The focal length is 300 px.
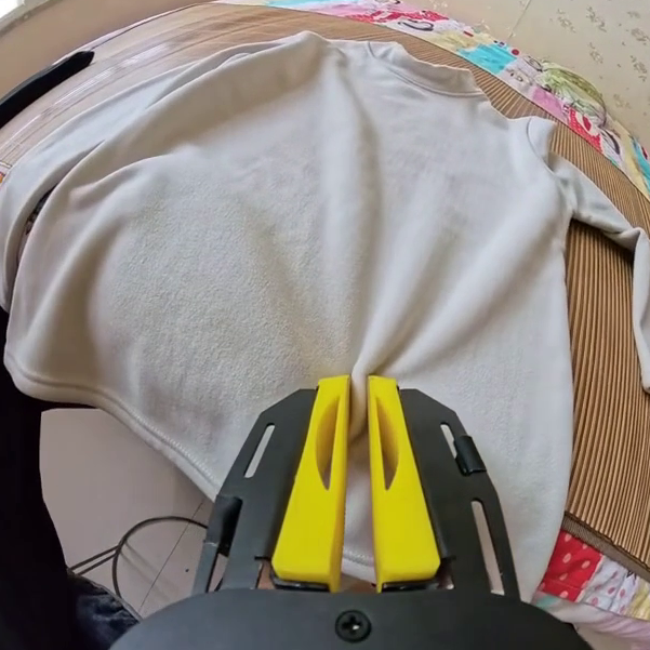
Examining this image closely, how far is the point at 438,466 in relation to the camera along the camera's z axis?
73 millimetres

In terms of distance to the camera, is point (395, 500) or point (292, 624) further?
point (395, 500)

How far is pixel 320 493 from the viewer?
0.068m

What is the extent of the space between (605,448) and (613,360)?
8.2 centimetres

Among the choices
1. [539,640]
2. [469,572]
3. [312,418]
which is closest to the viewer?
[539,640]

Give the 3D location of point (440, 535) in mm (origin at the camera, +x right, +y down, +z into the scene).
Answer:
(26, 47, 54)

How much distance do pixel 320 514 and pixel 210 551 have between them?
0.094 feet

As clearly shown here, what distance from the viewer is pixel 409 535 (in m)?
0.055

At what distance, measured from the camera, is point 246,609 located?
0.122 feet

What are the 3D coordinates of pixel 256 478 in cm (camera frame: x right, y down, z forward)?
(-1.9, 4.0, 7.3)

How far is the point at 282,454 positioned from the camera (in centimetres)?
8.1

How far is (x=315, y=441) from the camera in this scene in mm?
84

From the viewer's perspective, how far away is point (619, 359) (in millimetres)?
188

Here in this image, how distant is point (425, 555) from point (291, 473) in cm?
4.1

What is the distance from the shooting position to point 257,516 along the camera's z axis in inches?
2.46

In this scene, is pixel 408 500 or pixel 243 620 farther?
pixel 408 500
